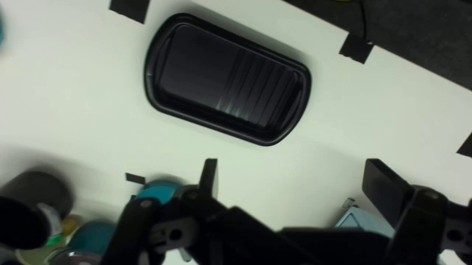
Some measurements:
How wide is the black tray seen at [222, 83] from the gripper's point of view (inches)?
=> 5.9 in
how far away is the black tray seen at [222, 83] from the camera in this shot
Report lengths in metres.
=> 0.446 m
